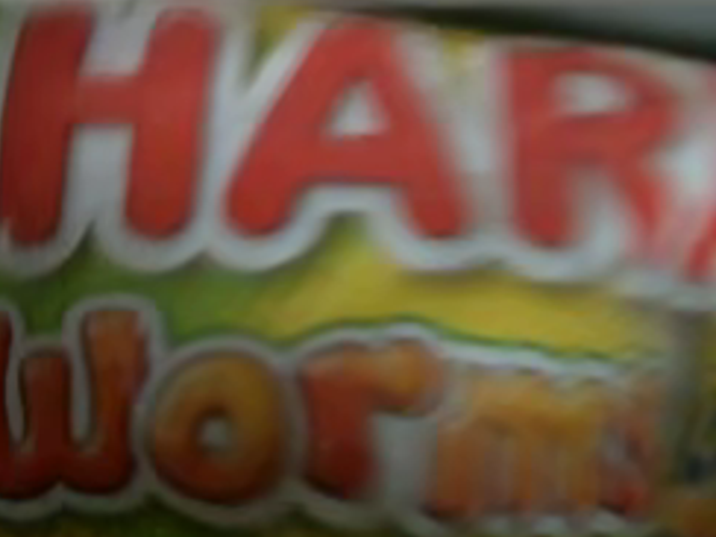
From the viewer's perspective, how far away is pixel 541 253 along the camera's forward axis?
0.101 metres

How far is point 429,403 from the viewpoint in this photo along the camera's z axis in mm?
99

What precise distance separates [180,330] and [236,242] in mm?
11

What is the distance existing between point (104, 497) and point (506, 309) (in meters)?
0.047

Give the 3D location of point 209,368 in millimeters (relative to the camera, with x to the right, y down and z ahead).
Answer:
(-15, 10, 99)

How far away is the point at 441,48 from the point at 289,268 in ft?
0.093

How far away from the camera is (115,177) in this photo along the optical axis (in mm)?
100

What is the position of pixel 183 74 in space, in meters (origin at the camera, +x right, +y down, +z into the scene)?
(-0.018, -0.020, 0.100)

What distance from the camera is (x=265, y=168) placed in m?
0.100

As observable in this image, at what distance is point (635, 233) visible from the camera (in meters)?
0.101

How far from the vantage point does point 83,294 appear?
100mm

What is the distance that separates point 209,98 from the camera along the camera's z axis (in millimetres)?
100

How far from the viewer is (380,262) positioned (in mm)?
101

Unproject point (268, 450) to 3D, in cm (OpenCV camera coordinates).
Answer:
(-0.9, 1.9, 9.9)

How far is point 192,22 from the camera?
0.101 metres

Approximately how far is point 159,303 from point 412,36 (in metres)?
0.039

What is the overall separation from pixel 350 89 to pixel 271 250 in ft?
0.062

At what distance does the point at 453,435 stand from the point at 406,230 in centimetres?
2.2
